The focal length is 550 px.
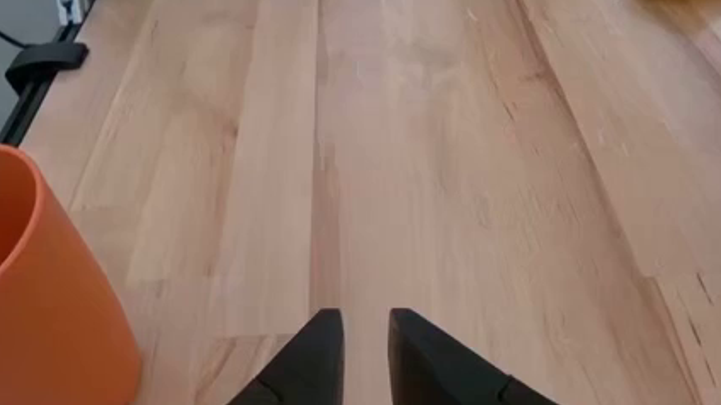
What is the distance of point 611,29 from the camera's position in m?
0.346

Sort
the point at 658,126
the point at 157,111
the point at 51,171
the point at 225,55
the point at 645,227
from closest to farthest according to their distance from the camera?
the point at 645,227
the point at 658,126
the point at 51,171
the point at 157,111
the point at 225,55

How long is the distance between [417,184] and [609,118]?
107 mm

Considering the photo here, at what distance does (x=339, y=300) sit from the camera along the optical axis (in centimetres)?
23.9

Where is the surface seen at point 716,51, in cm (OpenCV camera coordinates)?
(19.5, -8.2, 32.3)

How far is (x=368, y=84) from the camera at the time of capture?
1.114 ft

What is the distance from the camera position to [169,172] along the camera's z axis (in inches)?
12.08

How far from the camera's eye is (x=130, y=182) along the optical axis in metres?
0.305

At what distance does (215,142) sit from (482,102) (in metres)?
0.153

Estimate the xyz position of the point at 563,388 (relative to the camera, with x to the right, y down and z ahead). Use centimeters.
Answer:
(7.4, 6.8, 20.4)

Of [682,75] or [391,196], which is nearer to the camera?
[391,196]

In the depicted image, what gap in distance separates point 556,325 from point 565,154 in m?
0.098

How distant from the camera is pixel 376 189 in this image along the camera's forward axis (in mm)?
280

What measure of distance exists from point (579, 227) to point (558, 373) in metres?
0.072

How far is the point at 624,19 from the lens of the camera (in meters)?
0.353

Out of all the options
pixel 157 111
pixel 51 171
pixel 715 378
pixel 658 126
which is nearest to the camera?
pixel 715 378

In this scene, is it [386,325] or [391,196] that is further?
[391,196]

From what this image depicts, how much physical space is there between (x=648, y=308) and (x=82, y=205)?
281mm

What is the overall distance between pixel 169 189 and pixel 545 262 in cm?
19.4

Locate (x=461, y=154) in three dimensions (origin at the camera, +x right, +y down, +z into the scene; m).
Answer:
(0.051, -0.024, 0.291)

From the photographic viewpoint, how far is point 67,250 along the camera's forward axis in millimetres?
165

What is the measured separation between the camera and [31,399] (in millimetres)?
166

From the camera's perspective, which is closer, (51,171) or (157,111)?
(51,171)
